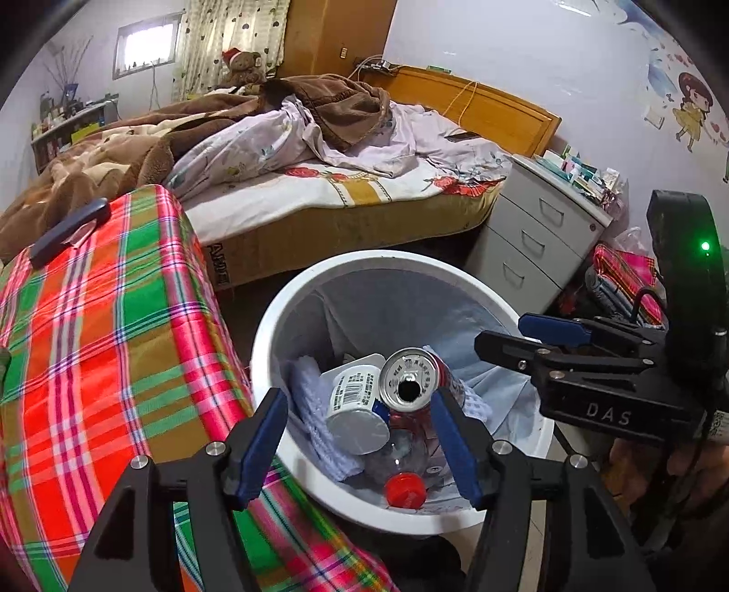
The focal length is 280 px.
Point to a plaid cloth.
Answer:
[105, 328]

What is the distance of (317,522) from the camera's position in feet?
0.40

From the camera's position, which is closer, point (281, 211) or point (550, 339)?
point (550, 339)

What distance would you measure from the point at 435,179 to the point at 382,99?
409 mm

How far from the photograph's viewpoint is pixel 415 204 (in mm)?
709

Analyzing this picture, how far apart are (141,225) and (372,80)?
6.612 ft

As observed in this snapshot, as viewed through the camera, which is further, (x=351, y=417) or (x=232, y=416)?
(x=351, y=417)

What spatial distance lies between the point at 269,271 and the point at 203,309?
0.41 meters

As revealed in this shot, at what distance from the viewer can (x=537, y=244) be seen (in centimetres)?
79.1

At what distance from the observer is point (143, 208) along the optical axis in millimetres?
268

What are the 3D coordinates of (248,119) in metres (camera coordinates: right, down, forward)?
(-0.273, -0.486, 0.511)

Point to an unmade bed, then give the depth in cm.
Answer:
(318, 181), 60.5 cm

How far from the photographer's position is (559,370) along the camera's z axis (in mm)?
104

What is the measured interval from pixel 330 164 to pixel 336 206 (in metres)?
0.24

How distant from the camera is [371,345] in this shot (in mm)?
321

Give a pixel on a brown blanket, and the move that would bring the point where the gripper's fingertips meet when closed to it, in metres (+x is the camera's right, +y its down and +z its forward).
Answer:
(337, 105), offset (-0.078, -0.733, 0.586)

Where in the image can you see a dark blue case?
(68, 230)

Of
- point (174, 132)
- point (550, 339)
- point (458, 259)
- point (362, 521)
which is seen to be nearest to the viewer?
point (362, 521)

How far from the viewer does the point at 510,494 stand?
54 mm

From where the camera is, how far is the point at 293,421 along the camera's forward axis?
0.20 meters

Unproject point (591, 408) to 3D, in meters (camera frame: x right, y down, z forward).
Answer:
(0.090, 0.035, 0.078)
